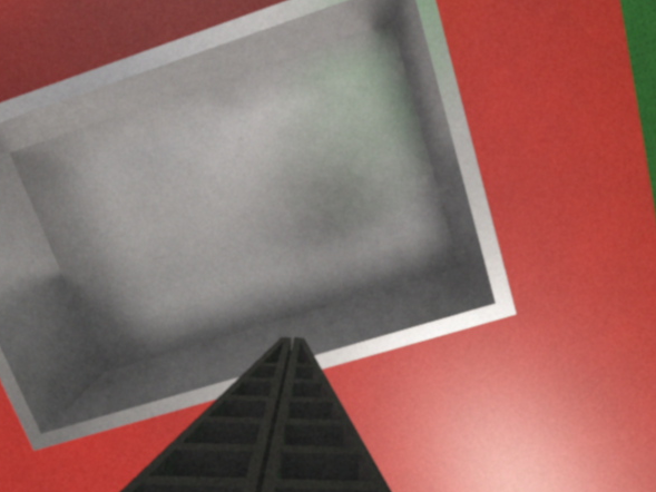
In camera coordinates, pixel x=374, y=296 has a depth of 0.29 meters.
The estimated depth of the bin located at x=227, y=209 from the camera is 0.28 meters.
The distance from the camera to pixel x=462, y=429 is 0.32 meters.
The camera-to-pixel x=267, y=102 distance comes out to 0.27 meters.
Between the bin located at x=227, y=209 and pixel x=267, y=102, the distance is 0.07 meters.
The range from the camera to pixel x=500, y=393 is 0.31 meters.
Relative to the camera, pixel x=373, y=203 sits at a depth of 0.28 meters.
